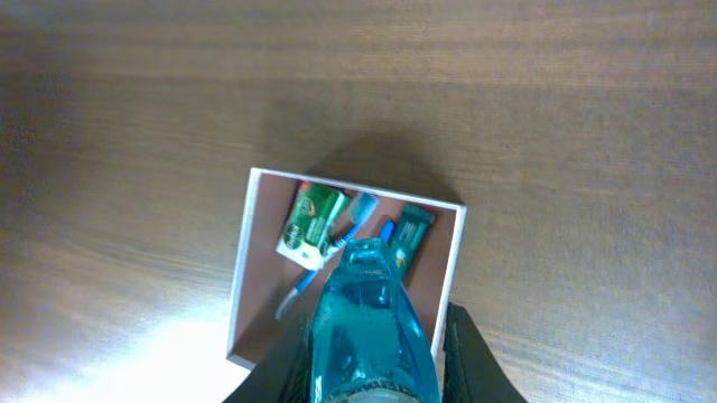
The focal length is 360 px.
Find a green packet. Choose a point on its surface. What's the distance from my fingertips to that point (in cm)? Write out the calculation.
Where the fingertips would meet: pixel (354, 333), depth ≈ 9.5 cm
Green packet: pixel (319, 202), depth ≈ 37.9 cm
Forward = object depth - fingertip depth = 37.9 - 9.5 = 28.4 cm
Right of the fingertips ≈ -3.7 cm
Down from the fingertips ≈ -3.3 cm
Distance = √(forward² + right² + down²) = √(28.4² + (-3.7)² + (-3.3)²) = 28.8 cm
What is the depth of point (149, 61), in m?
0.51
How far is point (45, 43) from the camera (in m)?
0.59
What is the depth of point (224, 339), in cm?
46.3
